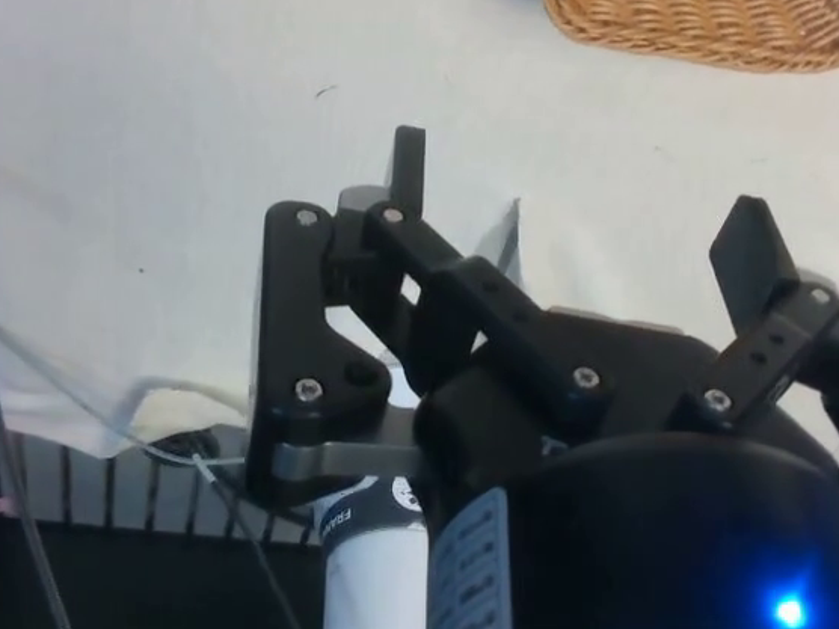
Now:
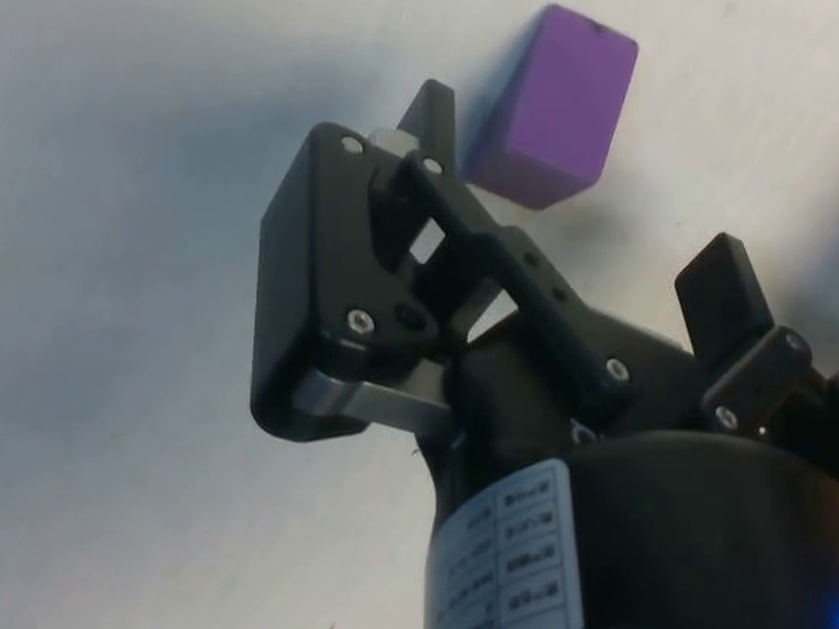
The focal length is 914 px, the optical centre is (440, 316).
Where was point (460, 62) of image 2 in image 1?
out of view
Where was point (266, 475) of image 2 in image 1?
[234, 130]
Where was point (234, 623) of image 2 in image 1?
[248, 245]
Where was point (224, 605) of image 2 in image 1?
[238, 232]
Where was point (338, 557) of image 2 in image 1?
[296, 184]
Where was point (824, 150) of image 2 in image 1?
out of view
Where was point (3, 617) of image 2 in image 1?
[110, 262]
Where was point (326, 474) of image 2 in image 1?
[269, 123]
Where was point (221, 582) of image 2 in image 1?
[231, 215]
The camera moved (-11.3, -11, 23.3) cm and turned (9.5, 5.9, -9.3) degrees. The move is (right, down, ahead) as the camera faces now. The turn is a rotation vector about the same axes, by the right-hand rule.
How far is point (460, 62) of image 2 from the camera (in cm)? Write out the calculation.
In image 1: out of view, so can't triangulate
Depth ≈ 25.8 cm
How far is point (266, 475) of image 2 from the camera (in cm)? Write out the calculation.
In image 1: (234, 130)
Lens distortion: small
Without the rotation = (234, 130) rotated by (-9.5, -5.9, 9.3) degrees = (160, 242)
Parallax in y = 242 - 475 = -233 px
Pixels from centre = 242 - 316 = -74 px
Depth = (focal length * move down - pixels from centre * move ahead) / parallax = (914 * (-11) - (-74) * 23.3) / (-233) = (-10054 - (-1724.2)) / (-233) = -8329.8 / (-233) = 35.8 cm
